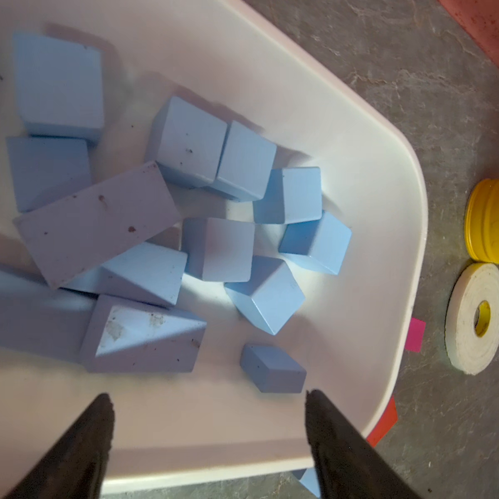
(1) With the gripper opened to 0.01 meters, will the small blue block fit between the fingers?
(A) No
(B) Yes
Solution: A
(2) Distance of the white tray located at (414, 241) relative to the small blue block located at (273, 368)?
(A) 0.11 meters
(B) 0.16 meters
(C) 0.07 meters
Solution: A
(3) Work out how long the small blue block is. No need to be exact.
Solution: 0.04 meters.
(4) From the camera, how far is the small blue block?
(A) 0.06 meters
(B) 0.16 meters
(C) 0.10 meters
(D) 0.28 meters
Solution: B
